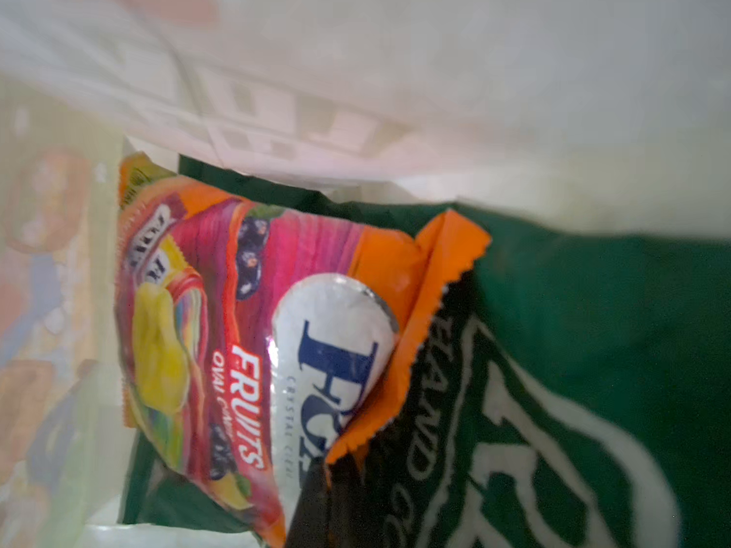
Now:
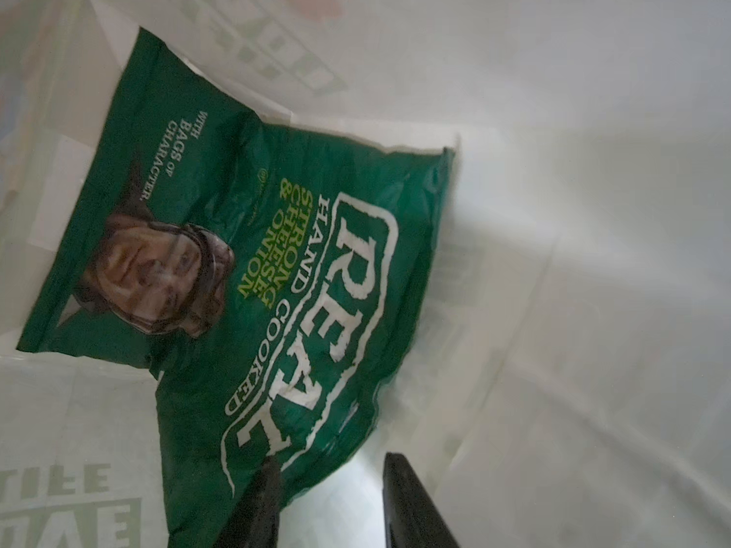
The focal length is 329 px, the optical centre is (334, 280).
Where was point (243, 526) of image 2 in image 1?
on the gripper
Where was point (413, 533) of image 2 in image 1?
on the gripper
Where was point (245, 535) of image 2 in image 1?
on the gripper
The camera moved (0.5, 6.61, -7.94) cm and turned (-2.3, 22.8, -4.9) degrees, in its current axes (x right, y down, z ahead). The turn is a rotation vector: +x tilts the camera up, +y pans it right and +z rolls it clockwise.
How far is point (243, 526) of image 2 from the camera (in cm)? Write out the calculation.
In image 1: it moves with the camera, so can't triangulate
Depth by eye ≈ 6.7 cm
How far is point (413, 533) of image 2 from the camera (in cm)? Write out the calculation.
In image 1: it moves with the camera, so can't triangulate
Depth by eye ≈ 6.5 cm
